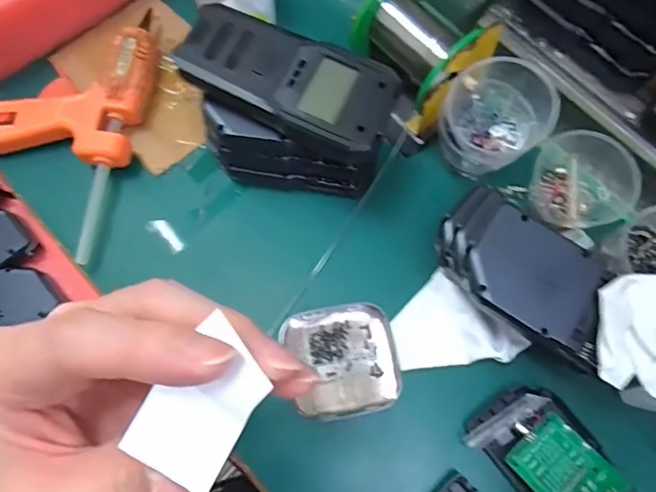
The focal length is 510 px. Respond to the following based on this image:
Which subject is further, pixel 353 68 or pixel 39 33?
pixel 39 33

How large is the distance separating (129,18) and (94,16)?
3.5 centimetres

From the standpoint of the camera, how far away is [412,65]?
0.35 m

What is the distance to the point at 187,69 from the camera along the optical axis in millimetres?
296

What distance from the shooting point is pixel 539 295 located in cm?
27.5

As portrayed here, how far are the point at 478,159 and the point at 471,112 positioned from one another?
3.4 cm

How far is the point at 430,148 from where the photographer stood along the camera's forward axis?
383mm

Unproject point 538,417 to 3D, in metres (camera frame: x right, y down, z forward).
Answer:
(0.130, 0.106, 0.315)

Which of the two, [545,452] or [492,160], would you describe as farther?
[492,160]

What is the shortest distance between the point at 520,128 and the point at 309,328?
20.0cm

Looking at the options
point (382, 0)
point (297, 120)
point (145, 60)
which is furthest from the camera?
point (145, 60)

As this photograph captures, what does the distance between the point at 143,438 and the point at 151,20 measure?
0.35m

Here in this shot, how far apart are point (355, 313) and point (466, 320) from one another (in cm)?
7.4

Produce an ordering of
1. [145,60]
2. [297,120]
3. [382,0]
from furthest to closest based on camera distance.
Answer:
[145,60] > [382,0] > [297,120]

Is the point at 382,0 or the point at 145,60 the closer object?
the point at 382,0

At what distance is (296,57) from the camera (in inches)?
11.90

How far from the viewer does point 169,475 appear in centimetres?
14.4

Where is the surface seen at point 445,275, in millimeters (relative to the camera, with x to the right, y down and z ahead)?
(81, 20, 349)

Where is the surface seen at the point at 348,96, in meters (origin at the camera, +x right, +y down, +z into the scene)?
(0.012, -0.089, 0.299)

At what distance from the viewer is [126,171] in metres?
0.37

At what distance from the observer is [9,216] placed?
425mm

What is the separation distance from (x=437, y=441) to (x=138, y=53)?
34.9 centimetres

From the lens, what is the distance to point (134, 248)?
35.5cm
